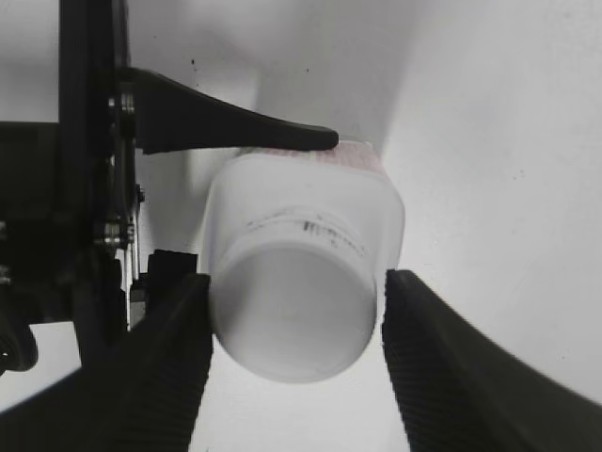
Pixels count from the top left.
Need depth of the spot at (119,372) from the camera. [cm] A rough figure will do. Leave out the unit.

8

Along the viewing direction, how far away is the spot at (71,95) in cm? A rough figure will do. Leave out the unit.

13

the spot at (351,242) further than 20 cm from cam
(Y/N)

N.

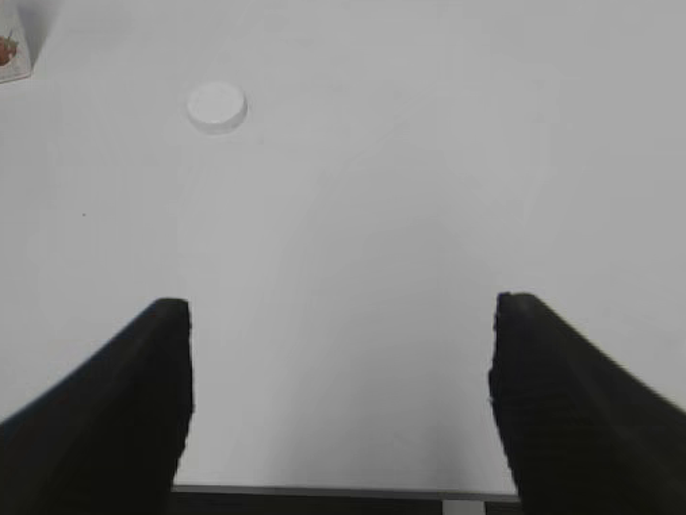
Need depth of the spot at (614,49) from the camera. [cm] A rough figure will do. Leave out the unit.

48

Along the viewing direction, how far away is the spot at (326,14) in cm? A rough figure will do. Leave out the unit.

50

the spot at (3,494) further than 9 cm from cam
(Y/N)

N.

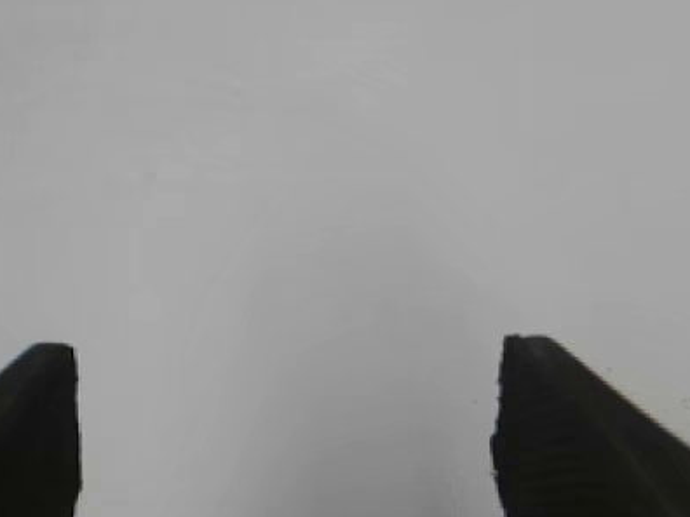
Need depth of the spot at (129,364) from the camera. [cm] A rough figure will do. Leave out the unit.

38

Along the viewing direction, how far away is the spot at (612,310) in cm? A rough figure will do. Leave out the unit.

40

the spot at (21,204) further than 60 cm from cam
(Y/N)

N.

